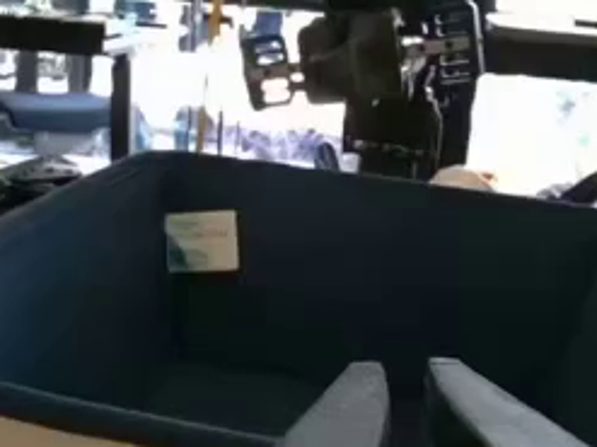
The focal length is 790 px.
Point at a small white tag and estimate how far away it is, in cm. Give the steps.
Pixel: (199, 233)
Endpoints: (167, 241), (235, 241)
Size in the image = 235 - 167 = 68 px
Actual size ≈ 4.2 cm
Distance = focal length * actual size / size in the image = 790 * 4.2 / 68 = 48.8 cm
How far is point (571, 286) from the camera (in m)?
0.46
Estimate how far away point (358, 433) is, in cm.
8.0
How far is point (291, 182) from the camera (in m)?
0.46
